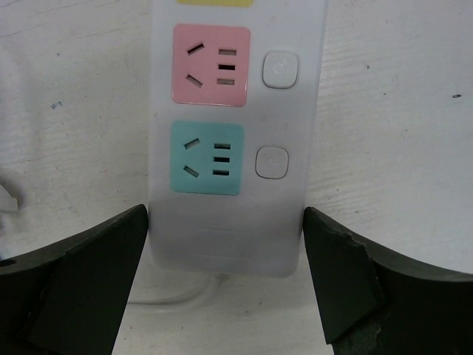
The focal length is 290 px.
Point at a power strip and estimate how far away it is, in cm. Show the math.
Pixel: (235, 63)
Edges: (150, 134), (311, 138)
Size in the image = √((311 - 150)² + (138 - 134)²) = 161 px
Physical size ≈ 7.5 cm
Depth = focal length × physical size / size in the image = 290 × 7.5 / 161 = 13.5 cm
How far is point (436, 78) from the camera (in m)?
0.155
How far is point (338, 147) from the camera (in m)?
0.164
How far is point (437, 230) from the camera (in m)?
0.174
